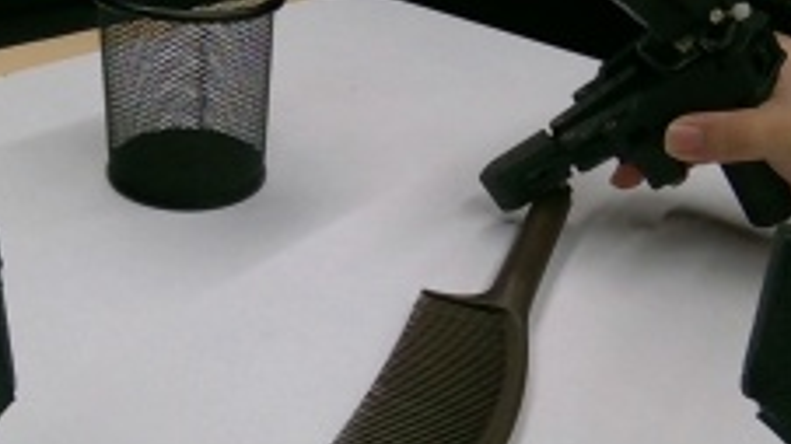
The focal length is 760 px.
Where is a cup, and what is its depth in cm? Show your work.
Pixel: (187, 138)
Edge pixels: (106, 85), (267, 85)
Size in pixels = 267 − 106 = 161 px
Physical size ≈ 7.4 cm
Distance = focal length × physical size ÷ size in pixels = 760 × 7.4 ÷ 161 = 34.9 cm
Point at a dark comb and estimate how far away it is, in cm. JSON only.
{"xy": [425, 435], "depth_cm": 26.2}
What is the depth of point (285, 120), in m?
0.48
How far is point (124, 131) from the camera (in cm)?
35.9
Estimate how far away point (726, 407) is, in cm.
29.3
